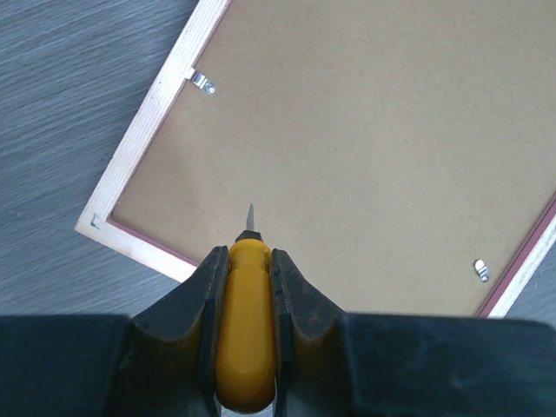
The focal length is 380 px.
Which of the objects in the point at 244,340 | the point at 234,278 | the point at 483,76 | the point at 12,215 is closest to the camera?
the point at 244,340

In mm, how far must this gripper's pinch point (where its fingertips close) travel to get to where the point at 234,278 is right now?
34

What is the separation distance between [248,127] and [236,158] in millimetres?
23

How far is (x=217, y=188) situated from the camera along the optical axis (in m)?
0.269

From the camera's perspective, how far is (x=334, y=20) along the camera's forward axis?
0.263 metres

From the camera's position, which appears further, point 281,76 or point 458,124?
point 458,124

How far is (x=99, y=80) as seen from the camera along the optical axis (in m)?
0.240

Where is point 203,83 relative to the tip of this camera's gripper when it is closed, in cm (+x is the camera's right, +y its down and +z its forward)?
(-3.8, -10.3, 10.3)

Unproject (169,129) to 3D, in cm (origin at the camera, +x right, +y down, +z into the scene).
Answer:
(-7.5, -5.4, 25.3)

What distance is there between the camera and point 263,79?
0.259 metres

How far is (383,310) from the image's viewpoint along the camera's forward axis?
1.042 feet

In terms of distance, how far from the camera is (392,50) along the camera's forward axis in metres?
0.277

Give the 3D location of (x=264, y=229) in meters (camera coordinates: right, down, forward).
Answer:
(-0.011, 0.016, 0.282)

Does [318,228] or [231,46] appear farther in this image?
[318,228]

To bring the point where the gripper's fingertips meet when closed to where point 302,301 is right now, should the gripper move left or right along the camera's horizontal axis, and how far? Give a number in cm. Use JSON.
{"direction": "right", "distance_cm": 1.8}

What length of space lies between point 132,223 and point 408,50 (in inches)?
9.30

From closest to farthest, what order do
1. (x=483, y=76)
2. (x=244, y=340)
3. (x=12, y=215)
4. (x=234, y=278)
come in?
(x=244, y=340) → (x=234, y=278) → (x=12, y=215) → (x=483, y=76)

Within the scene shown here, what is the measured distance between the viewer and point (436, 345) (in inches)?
1.32

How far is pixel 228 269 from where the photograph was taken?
0.125 meters

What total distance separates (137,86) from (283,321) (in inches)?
8.68

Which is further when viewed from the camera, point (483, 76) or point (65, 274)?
point (483, 76)

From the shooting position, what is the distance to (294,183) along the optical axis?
27.9cm

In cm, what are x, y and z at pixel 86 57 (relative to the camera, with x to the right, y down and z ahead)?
(-12.5, -9.8, 23.6)

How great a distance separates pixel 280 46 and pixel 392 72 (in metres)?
0.085

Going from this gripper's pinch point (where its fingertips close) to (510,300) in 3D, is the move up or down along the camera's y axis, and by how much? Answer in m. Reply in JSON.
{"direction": "down", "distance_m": 0.063}

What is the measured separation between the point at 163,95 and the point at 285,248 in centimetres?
14.0

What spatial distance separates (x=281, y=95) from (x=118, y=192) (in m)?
0.132
